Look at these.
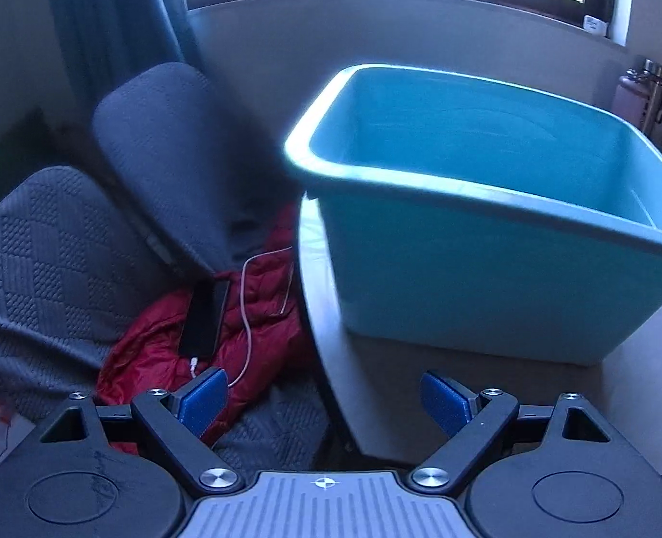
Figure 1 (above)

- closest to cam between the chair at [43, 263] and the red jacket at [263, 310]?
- The chair.
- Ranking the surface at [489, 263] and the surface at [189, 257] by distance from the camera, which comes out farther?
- That would be the surface at [189, 257].
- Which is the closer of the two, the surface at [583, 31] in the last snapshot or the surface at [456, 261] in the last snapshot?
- The surface at [456, 261] in the last snapshot.
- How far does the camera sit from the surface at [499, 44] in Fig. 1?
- Depth: 27.1 inches.
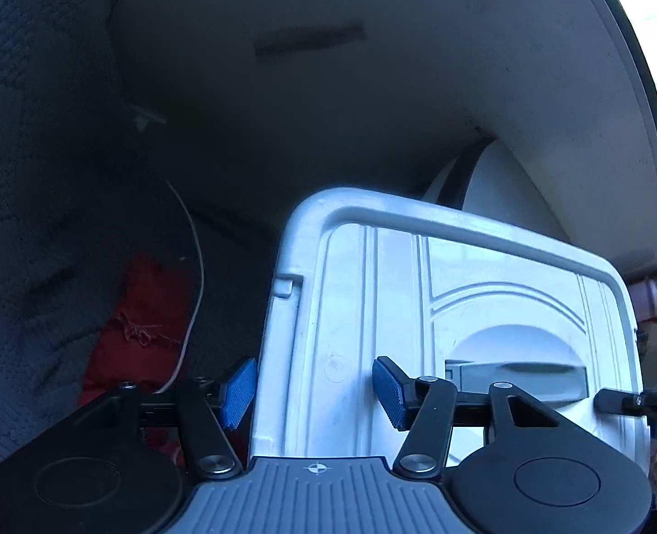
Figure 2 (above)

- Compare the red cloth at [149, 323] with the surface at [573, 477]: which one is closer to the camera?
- That would be the surface at [573, 477].
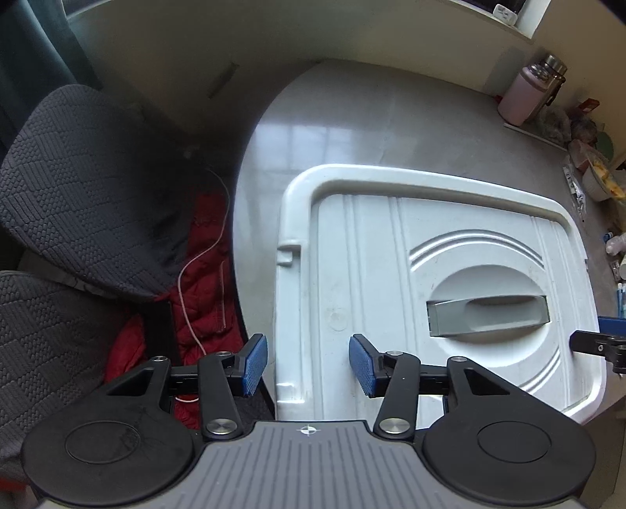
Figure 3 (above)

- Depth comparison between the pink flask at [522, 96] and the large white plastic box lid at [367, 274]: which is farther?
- Probably the pink flask.
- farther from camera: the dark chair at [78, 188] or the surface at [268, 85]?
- The more distant is the surface at [268, 85].
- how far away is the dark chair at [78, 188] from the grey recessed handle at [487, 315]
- Straight line: 26.4 inches.
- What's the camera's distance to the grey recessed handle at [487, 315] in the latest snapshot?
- Depth: 8.0 inches.
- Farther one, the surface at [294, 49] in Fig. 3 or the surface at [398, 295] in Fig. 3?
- I think the surface at [294, 49] in Fig. 3.
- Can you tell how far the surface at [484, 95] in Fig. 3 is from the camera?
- That's 24.5 inches.
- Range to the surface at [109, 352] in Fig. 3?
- It's about 20.2 inches away.
